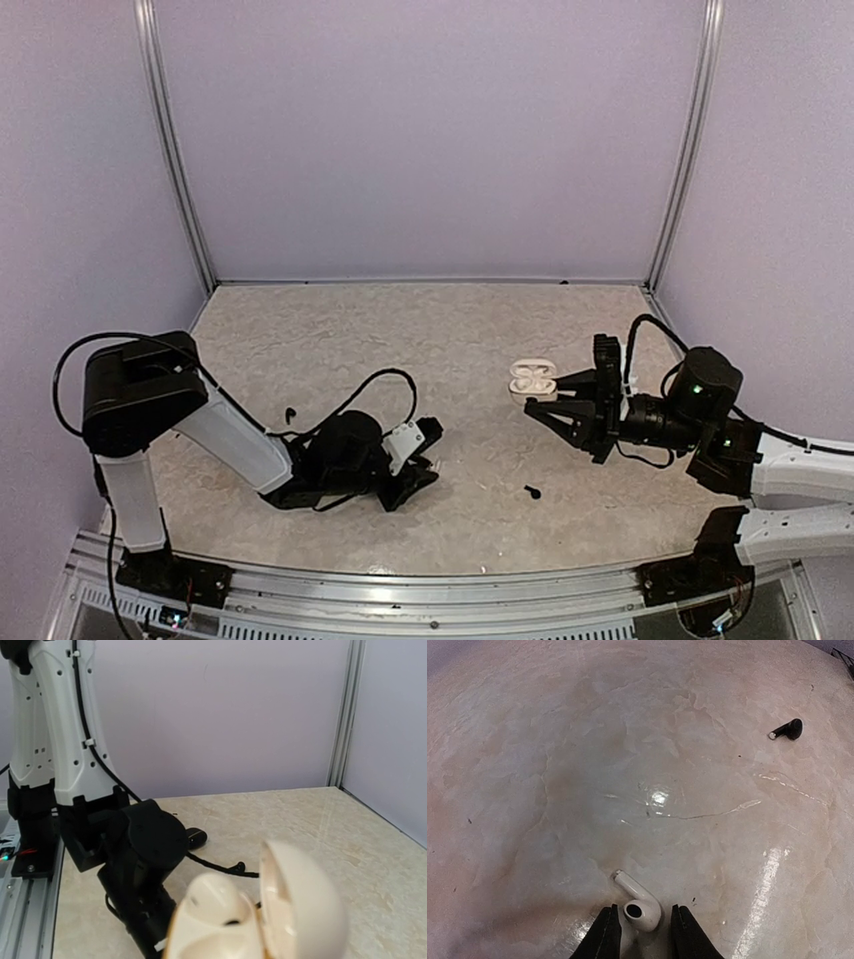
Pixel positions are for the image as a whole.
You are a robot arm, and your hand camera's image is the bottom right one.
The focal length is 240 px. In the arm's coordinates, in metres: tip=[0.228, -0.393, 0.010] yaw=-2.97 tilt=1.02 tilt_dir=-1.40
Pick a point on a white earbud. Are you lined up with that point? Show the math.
White earbud: pixel (639, 902)
Where the gripper would land if lowered straight down: (644, 915)
Offset right in the image ≈ -0.002 m
Offset up in the image ≈ 0.006 m
Image right, in the arm's axes = (cos(yaw), sin(yaw)) = (cos(-2.97), sin(-2.97)) = (-0.985, -0.171)
Image up, in the arm's axes = (-sin(yaw), cos(yaw)) = (0.171, -0.985)
Move = offset right × image right + offset up × image up = -0.002 × (-0.985, -0.171) + 0.006 × (0.171, -0.985) = (0.003, -0.006) m
Goal = tip + move = (0.228, -0.393) + (0.003, -0.006) = (0.231, -0.399) m
Distance to move = √(0.003² + (-0.006)²) = 0.007 m
Lined up (within 0.02 m)? 0.007 < 0.02, so yes
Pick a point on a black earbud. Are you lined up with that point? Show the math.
Black earbud: pixel (787, 728)
Where the gripper would land if lowered straight down: (644, 915)
Offset right in the image ≈ 0.116 m
Offset up in the image ≈ 0.120 m
Image right, in the arm's axes = (cos(yaw), sin(yaw)) = (cos(-2.97), sin(-2.97)) = (-0.985, -0.171)
Image up, in the arm's axes = (-sin(yaw), cos(yaw)) = (0.171, -0.985)
Move = offset right × image right + offset up × image up = 0.116 × (-0.985, -0.171) + 0.120 × (0.171, -0.985) = (-0.094, -0.138) m
Goal = tip + move = (0.228, -0.393) + (-0.094, -0.138) = (0.134, -0.531) m
Distance to move = √((-0.094)² + (-0.138)²) = 0.167 m
Lined up (within 0.02 m)? 0.167 ≥ 0.02, so no
